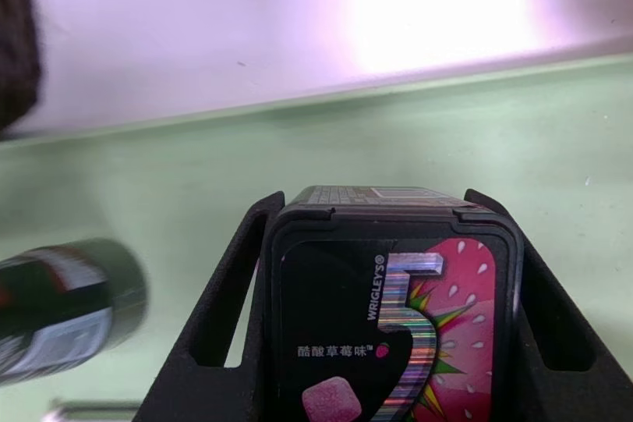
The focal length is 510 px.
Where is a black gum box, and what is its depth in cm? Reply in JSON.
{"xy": [390, 261], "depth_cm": 8.8}
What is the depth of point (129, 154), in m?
0.214
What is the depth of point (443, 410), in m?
0.092
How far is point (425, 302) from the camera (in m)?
0.089
